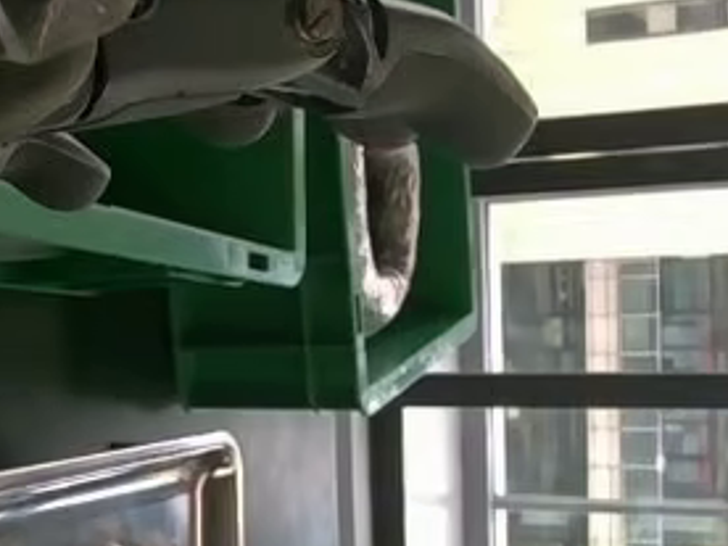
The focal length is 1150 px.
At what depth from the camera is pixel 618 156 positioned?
2.447m

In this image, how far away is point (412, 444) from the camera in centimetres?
262.1

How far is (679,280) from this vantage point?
95.12 inches

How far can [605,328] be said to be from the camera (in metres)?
2.471

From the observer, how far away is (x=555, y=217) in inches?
99.54

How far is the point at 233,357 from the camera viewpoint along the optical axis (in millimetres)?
633

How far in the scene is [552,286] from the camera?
2.521m

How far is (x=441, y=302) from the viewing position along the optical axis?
843mm

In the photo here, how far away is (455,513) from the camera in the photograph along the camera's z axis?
2.571 meters
